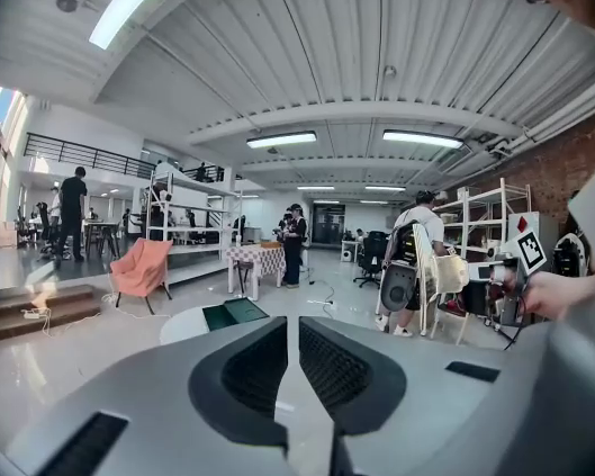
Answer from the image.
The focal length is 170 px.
<question>Out of point (146, 310) and point (293, 188), which is closer in?</question>
<answer>Going with point (146, 310).</answer>
<question>Which one is deeper in the image, point (240, 276) or point (363, 198)?</question>
<answer>Farther: point (363, 198)</answer>
<question>Okay, point (421, 183) versus point (295, 263): which one's closer to the camera?</question>
<answer>Point (295, 263), it seems.</answer>
<question>Check whether the distance from the camera to point (328, 224) exceeds 8 feet. Return a boolean.</question>
<answer>True</answer>
<question>I'd like to know the distance between point (363, 198) and point (295, 263). In feet, please.</question>
<answer>Around 10.6 feet.</answer>
